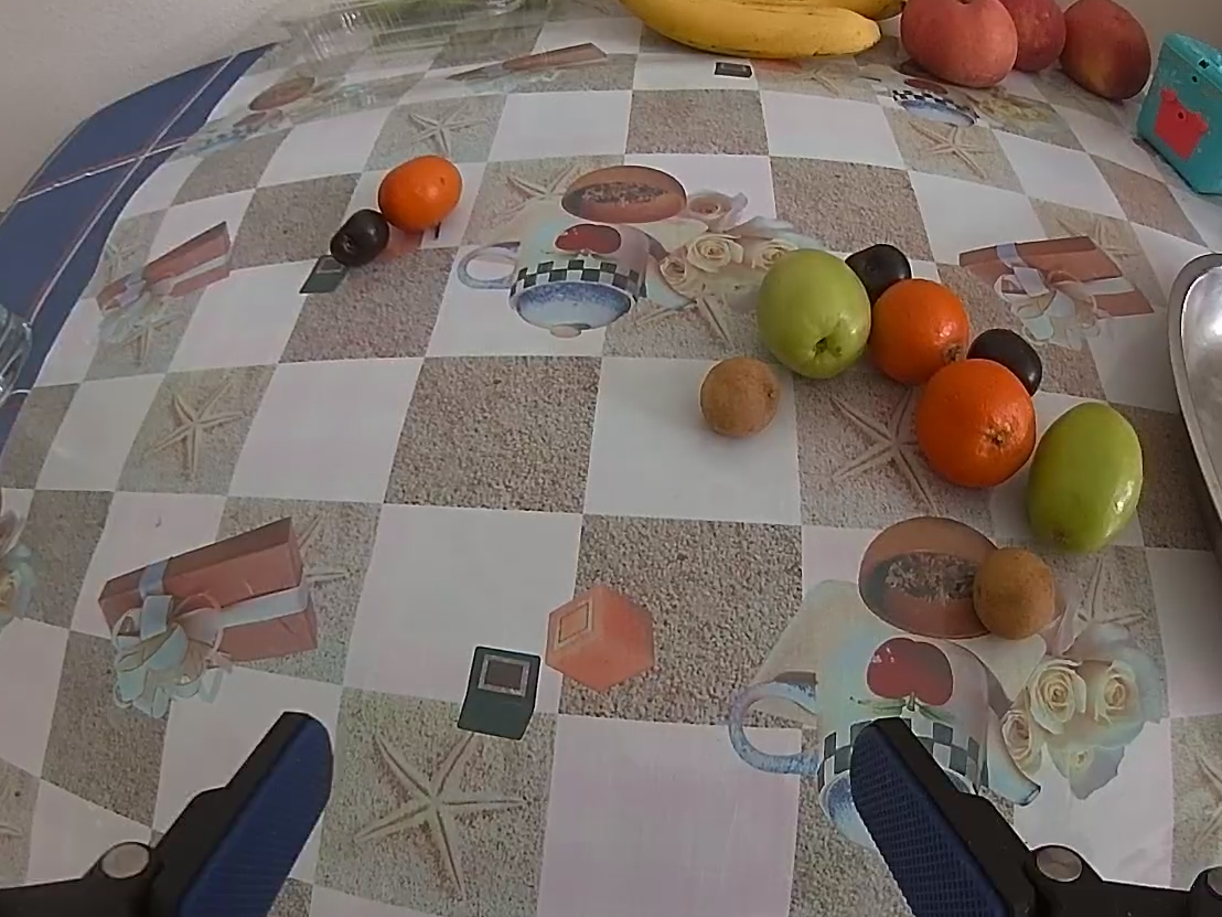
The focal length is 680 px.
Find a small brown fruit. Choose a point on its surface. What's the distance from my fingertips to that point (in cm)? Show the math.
Where the fingertips would meet: pixel (583, 701), depth ~ 13.1 cm
Small brown fruit: pixel (741, 393), depth ~ 19.8 cm
Ahead = object depth - fingertip depth = 19.8 - 13.1 = 6.7 cm
Right of the fingertips ~ 4.7 cm
Down from the fingertips ~ -7.4 cm
Distance = sqrt(ahead**2 + right**2 + down**2) = sqrt(6.7**2 + 4.7**2 + (-7.4)**2) = 11.0 cm
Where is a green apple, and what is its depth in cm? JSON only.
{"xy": [815, 313], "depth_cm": 19.2}
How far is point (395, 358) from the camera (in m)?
0.245
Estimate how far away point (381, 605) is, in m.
0.202
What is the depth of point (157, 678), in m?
0.199
